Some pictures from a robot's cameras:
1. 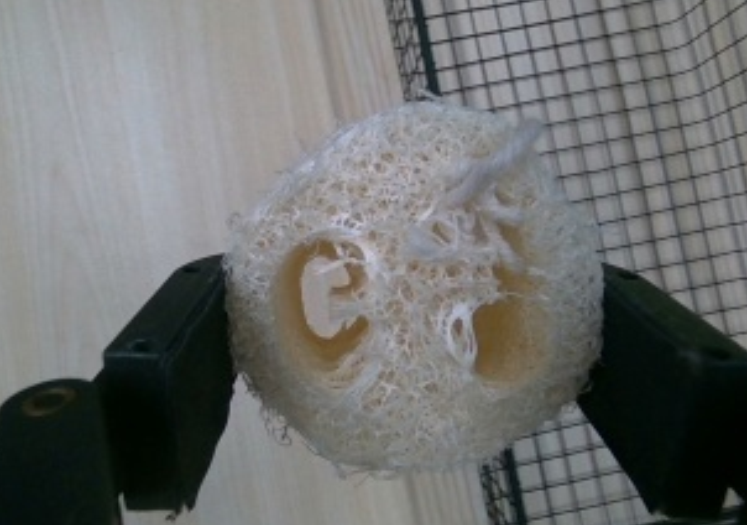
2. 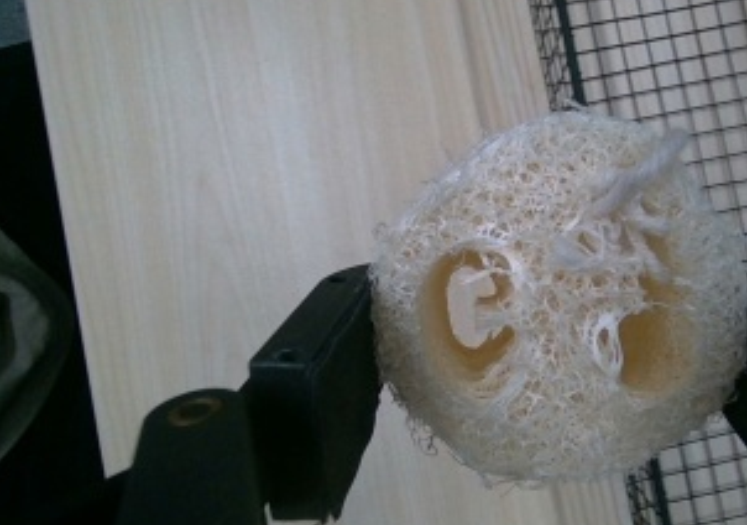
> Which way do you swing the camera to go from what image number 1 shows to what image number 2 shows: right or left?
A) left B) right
A
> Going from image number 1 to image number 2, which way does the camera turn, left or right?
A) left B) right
A
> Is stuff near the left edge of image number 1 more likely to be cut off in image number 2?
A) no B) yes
A
